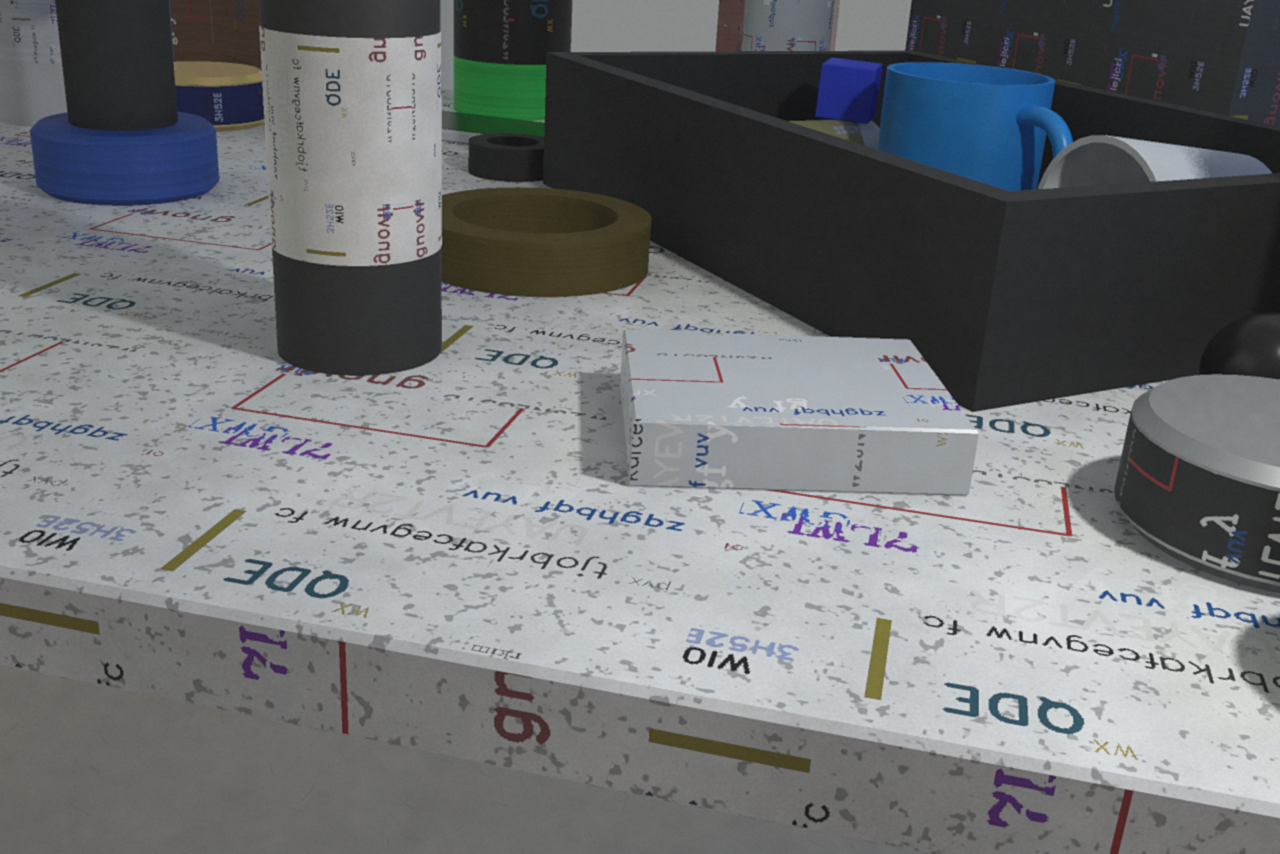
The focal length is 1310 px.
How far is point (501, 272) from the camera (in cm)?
55.7
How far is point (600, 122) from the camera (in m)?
0.692
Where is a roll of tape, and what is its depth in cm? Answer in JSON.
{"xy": [506, 157], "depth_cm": 76.4}
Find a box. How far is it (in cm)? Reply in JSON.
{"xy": [790, 415], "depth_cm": 39.1}
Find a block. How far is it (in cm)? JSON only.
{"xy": [848, 90], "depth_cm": 74.6}
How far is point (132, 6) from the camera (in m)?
0.650
